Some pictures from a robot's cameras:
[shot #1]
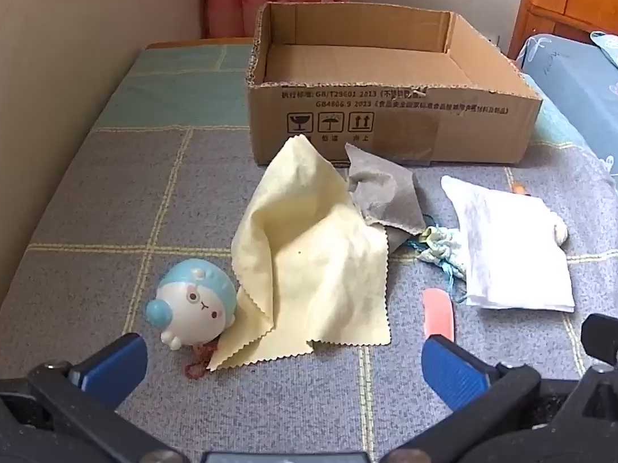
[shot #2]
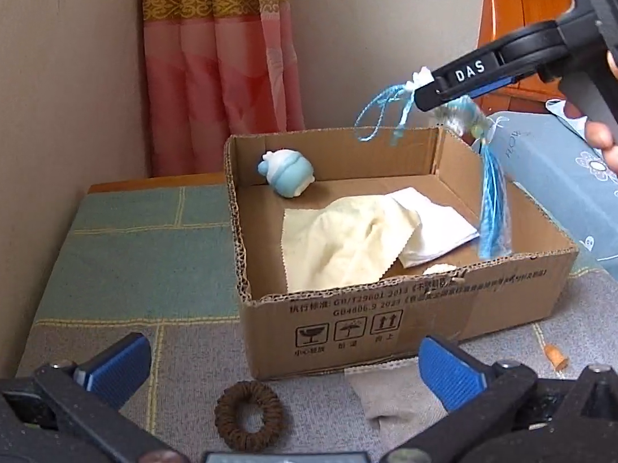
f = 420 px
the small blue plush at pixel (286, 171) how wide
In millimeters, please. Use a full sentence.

The small blue plush at pixel (286, 171) is approximately 54 mm in width.

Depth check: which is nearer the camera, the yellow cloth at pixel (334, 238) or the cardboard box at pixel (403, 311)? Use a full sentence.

Comparing how far the yellow cloth at pixel (334, 238) and the cardboard box at pixel (403, 311) are from the camera, the nearer is the cardboard box.

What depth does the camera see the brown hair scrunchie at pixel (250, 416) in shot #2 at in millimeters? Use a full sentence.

The z-distance from the camera to the brown hair scrunchie at pixel (250, 416) in shot #2 is 251 mm.

